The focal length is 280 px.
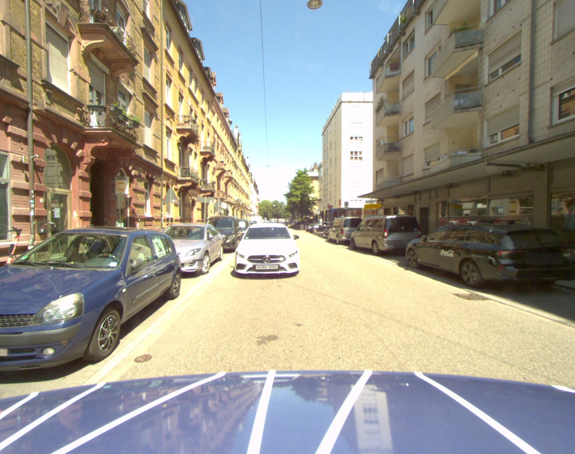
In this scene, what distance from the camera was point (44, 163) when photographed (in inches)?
360

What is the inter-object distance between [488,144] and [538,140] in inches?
93.7

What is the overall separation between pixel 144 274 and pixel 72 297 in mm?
1337

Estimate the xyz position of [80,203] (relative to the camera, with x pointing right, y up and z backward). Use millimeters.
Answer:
(-7085, 807, -9298)

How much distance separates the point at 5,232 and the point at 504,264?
11.4 m

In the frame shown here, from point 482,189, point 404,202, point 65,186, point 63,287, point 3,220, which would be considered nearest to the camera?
point 63,287

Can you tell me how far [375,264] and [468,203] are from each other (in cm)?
1012

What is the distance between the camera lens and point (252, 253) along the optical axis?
7.62 meters

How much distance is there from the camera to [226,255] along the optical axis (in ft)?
43.9

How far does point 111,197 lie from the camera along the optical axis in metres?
11.1

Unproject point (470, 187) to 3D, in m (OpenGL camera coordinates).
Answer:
(8.92, 1.92, -14.53)

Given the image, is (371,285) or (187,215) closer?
(371,285)

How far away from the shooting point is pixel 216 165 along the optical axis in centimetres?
3316

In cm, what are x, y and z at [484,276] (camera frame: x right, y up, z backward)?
(424, -107, -642)

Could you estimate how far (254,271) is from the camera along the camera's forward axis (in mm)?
7306

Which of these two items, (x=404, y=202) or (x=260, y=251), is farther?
(x=404, y=202)

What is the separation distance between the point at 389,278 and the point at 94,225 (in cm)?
1109

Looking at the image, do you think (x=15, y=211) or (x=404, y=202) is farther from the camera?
(x=404, y=202)

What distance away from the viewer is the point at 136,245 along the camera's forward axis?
4391mm

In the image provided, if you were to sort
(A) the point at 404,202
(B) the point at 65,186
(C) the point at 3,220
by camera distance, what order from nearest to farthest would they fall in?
(C) the point at 3,220, (B) the point at 65,186, (A) the point at 404,202

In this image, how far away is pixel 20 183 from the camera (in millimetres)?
7016

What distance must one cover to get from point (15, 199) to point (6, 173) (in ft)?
2.21

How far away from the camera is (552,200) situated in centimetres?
1029
